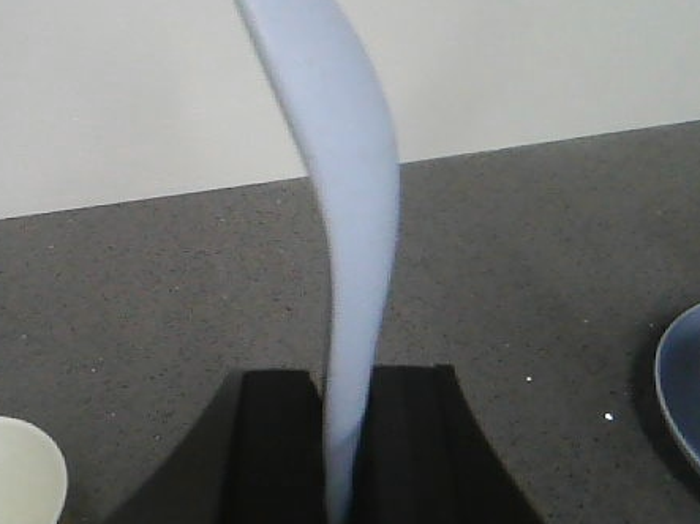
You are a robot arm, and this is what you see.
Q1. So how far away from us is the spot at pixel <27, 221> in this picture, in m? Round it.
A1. 0.68 m.

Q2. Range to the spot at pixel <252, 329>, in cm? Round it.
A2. 58 cm.

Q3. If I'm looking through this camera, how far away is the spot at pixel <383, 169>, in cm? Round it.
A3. 11 cm.

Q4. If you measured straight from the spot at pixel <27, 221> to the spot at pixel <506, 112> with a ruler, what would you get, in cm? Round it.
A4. 46 cm.

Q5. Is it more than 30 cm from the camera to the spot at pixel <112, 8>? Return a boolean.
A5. True

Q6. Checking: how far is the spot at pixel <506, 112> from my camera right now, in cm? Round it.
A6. 76 cm.

